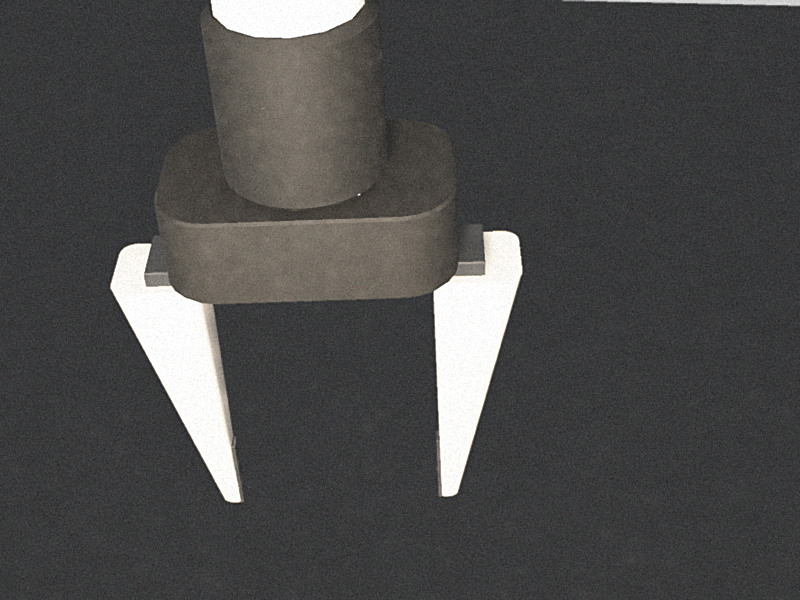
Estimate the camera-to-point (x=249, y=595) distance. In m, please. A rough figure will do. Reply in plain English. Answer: It's 2.0 m away.
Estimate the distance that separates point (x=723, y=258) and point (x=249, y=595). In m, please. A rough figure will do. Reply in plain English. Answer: Approximately 1.4 m.
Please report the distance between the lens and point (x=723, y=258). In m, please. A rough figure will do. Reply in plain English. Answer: Somewhere near 2.9 m.
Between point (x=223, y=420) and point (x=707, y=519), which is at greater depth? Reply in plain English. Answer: Point (x=707, y=519) is further away.
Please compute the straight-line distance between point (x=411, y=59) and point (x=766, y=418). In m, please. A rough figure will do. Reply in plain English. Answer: Around 2.0 m, point to point.
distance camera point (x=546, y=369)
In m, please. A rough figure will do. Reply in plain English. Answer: Estimated at 2.6 m.
